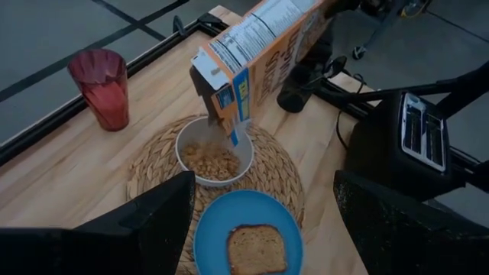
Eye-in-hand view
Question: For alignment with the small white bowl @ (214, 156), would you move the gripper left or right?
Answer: left

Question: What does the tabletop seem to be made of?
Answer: Light-coloured wood

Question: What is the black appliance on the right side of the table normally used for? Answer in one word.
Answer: Toasting

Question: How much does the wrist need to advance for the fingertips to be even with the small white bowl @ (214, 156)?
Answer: approx. 14.2 inches

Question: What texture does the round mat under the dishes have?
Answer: It has a coarse, woven texture.

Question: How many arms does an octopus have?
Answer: Eight arms

